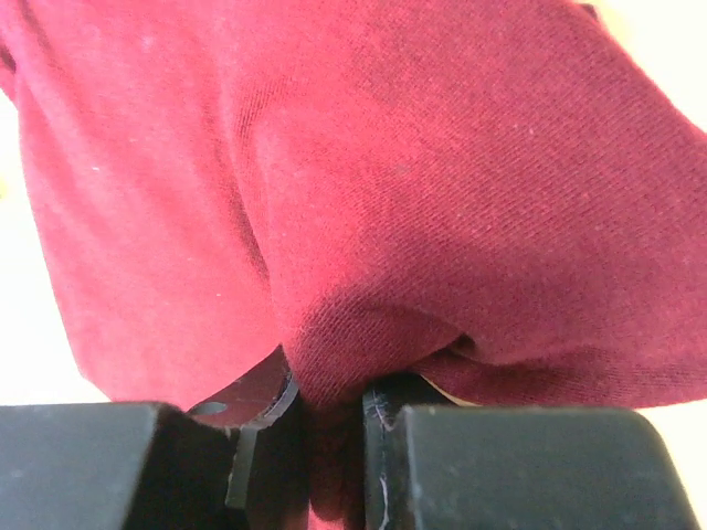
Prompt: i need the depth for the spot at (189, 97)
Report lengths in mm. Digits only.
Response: 147

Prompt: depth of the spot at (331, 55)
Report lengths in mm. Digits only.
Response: 99

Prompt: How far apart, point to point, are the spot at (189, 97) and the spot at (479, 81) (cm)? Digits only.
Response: 10.4

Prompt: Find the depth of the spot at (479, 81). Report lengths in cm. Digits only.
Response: 8.5

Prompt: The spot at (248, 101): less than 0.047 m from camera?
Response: No.

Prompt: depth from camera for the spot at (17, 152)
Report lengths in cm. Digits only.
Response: 23.1

